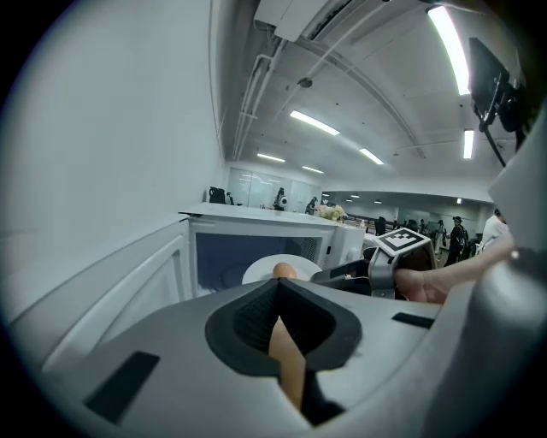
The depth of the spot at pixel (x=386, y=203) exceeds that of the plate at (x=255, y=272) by 4.27 metres.
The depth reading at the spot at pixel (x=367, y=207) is 5.00 metres.
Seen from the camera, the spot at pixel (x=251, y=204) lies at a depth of 5.29 metres.
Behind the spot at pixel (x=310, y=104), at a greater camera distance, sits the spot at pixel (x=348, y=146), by 1.36 metres.
